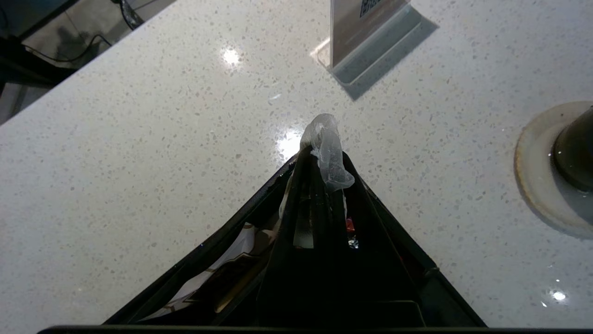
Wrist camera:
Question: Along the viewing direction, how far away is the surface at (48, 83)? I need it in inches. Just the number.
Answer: 47.1

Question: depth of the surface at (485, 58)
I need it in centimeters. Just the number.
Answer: 28.1

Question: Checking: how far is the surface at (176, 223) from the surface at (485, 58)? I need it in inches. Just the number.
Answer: 13.1

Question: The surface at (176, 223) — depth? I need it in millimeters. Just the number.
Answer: 291

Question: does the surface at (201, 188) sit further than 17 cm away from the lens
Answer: Yes.

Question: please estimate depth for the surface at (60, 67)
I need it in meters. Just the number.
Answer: 1.209

